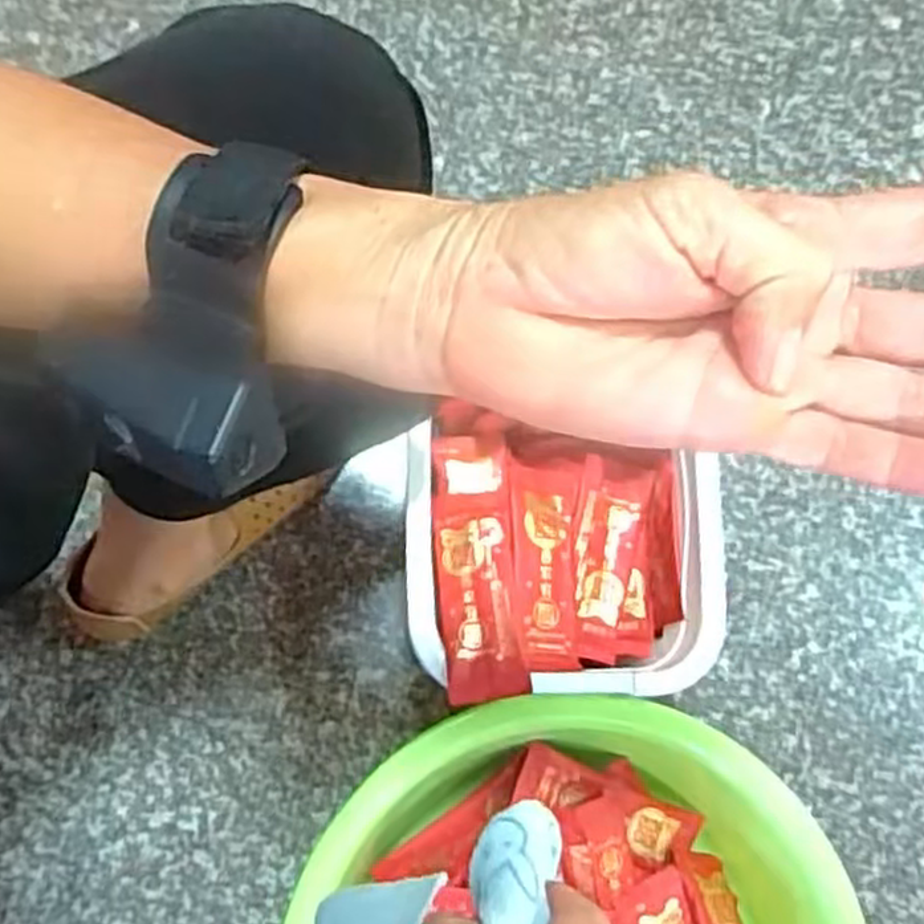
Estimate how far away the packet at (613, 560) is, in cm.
63.7
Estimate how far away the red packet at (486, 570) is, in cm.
59.4
